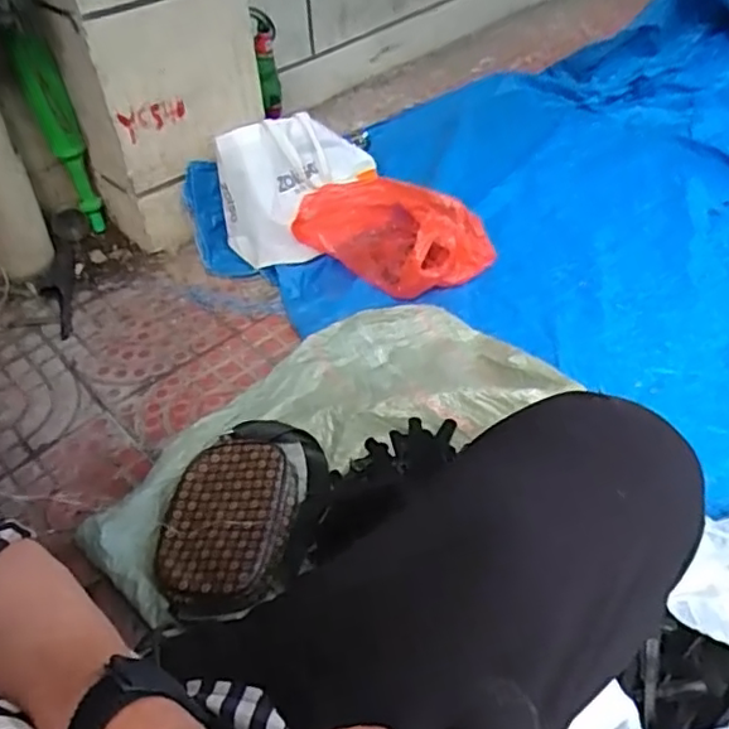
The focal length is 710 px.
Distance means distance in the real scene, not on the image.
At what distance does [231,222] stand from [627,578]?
1034mm

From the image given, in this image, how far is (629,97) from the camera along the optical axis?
1615mm

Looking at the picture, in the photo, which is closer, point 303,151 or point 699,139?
point 303,151

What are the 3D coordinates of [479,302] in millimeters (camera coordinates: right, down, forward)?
(196, -106, 1216)

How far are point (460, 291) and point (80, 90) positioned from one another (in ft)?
2.286

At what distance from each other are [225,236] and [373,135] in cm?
43.2

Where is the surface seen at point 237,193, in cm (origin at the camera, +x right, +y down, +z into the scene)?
(-22.8, -30.7, 126.8)

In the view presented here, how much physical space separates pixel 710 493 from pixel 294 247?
2.510ft

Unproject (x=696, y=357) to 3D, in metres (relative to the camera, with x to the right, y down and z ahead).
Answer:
(0.520, -0.011, 1.130)

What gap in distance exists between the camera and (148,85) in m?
1.186

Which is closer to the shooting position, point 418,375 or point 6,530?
point 6,530

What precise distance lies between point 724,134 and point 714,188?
0.668 ft

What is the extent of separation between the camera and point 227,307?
1216mm

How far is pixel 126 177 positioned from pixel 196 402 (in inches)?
16.84

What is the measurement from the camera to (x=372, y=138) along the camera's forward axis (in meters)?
1.531

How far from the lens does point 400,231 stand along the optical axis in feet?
4.287

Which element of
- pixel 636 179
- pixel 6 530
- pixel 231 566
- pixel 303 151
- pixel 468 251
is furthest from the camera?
pixel 636 179

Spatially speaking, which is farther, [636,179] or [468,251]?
[636,179]

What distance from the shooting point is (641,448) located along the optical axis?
0.406 metres

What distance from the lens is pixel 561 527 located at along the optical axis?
1.264 feet

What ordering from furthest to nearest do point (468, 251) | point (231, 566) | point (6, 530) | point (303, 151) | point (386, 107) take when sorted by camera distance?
1. point (386, 107)
2. point (303, 151)
3. point (468, 251)
4. point (231, 566)
5. point (6, 530)

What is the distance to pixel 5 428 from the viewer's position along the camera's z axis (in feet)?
3.357

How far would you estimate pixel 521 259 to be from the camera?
50.58 inches
